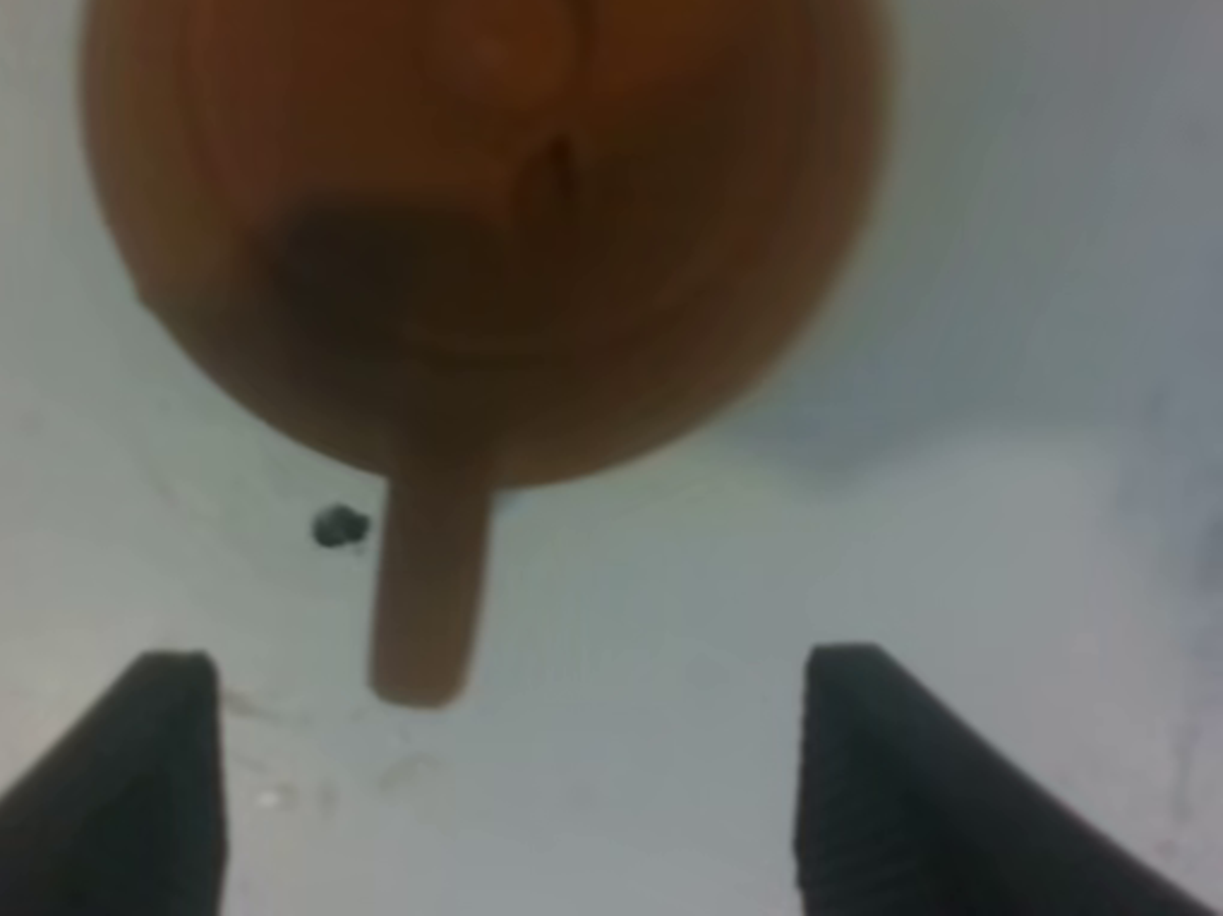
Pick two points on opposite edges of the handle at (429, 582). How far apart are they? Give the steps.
True size ≈ 1.5 cm
Edges: (376, 576), (483, 588)
Apparent size = sqrt((483 - 376)^2 + (588 - 576)^2) = 108 px
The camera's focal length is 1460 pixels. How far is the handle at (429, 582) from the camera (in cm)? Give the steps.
Distance = focal length * true size / apparent size = 1460 * 1.5 / 108 = 20.3 cm
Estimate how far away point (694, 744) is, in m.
0.213
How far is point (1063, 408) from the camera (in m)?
0.210
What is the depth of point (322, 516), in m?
0.207
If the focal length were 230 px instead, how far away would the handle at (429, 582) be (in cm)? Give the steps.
Distance = focal length * true size / apparent size = 230 * 1.5 / 108 = 3.2 cm
